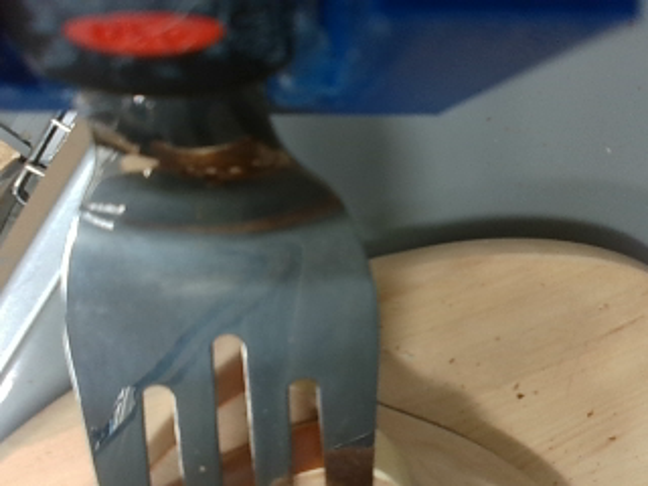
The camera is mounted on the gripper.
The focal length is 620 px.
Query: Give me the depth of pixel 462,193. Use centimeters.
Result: 13.7cm.
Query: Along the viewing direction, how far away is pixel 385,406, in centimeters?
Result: 13.4cm.
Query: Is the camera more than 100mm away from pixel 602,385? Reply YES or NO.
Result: YES.
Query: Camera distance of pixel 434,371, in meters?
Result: 0.133m.
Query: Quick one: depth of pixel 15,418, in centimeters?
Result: 14.5cm.
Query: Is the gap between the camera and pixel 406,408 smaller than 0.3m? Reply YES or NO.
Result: YES.
